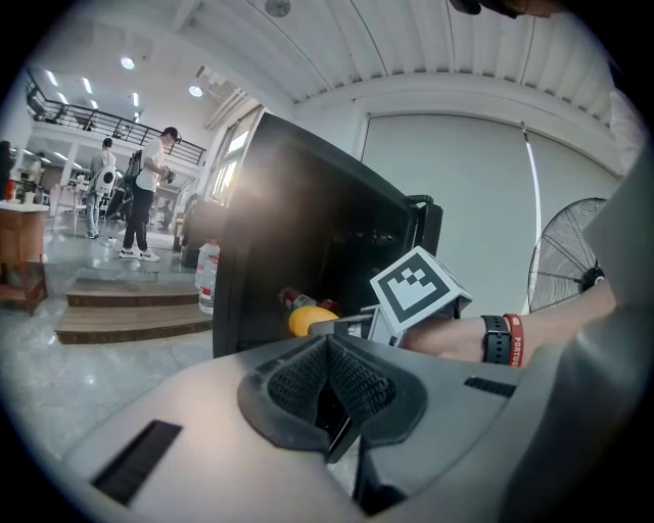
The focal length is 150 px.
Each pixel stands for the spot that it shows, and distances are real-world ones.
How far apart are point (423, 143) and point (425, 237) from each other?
1.723 meters

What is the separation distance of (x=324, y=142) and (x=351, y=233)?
0.273 m

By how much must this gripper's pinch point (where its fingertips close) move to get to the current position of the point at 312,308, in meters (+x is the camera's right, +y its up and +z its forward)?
(-0.030, -0.028, 0.134)

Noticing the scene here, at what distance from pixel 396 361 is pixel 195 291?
6.025ft

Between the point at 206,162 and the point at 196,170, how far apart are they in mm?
459

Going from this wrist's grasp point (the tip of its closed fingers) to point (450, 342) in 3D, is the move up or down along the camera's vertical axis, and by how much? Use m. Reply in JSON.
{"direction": "down", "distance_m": 0.021}

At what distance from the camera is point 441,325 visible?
119 millimetres

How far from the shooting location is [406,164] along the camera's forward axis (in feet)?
4.455

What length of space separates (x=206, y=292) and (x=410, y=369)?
1575 millimetres

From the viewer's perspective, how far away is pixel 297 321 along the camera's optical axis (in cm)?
23.4

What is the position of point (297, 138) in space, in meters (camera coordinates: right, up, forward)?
(-0.040, 0.175, 0.188)

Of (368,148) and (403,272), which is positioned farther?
(368,148)

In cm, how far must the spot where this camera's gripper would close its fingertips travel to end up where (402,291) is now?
7.0

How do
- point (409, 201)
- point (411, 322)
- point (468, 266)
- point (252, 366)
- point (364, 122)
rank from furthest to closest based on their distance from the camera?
1. point (364, 122)
2. point (468, 266)
3. point (409, 201)
4. point (411, 322)
5. point (252, 366)

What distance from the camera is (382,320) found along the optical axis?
135mm

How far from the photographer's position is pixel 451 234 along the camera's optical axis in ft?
3.725

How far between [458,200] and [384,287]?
5.230 feet

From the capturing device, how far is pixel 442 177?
117.2 cm

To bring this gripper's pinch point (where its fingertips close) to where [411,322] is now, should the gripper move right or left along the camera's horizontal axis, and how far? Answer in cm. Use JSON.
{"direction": "right", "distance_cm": 6.2}

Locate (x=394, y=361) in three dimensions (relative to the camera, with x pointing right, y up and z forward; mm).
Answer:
(36, -54, 69)

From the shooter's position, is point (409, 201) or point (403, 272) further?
point (409, 201)

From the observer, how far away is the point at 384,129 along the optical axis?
1.484m

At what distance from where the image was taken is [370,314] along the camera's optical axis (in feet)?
0.511

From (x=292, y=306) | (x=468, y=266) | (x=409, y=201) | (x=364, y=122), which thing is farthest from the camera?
(x=364, y=122)

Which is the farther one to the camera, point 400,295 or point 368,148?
point 368,148

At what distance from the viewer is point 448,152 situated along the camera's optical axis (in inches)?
44.70

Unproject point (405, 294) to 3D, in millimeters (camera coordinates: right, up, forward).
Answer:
(71, -32, 128)
